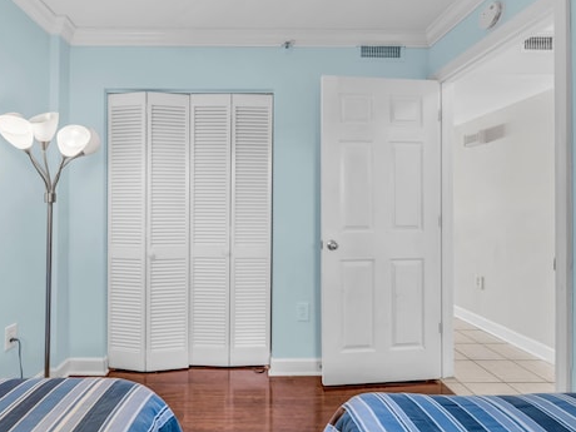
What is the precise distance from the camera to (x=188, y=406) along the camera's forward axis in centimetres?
224

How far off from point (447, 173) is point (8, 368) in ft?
9.98

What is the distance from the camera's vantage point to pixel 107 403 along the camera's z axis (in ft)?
3.29

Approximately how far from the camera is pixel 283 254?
2715 millimetres

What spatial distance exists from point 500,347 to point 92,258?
365cm

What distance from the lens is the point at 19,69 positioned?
1.96m

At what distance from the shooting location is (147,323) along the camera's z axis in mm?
2594

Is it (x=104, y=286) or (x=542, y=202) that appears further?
(x=542, y=202)

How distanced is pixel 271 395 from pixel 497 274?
2810 millimetres

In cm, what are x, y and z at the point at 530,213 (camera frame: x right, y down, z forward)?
(220, -4, 366)

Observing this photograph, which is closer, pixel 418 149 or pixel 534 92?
pixel 418 149

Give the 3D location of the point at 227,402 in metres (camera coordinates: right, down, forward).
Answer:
(-0.39, 1.16, 2.30)

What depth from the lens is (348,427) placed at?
107 cm

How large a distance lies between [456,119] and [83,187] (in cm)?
423

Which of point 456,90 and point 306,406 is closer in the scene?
point 306,406

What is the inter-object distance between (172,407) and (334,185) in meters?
1.74

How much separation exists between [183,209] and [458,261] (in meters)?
3.48

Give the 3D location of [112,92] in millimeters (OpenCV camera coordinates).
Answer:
(-1310, -923, 2546)

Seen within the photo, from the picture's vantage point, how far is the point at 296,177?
8.89 feet

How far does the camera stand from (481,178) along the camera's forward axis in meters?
4.29

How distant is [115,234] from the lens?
8.49 feet
